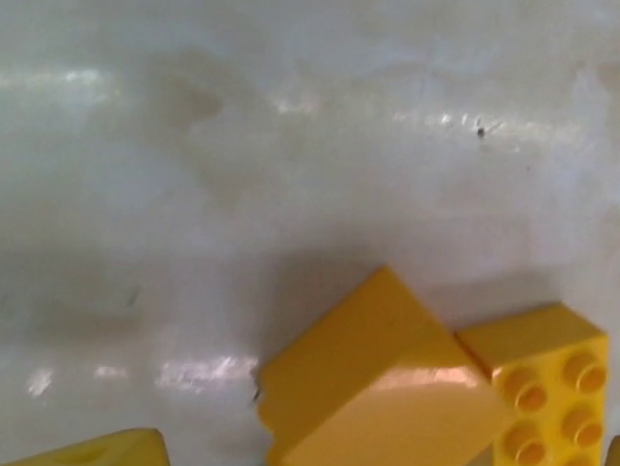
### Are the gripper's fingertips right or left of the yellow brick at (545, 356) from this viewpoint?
left

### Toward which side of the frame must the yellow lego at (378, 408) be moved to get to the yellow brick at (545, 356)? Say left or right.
right

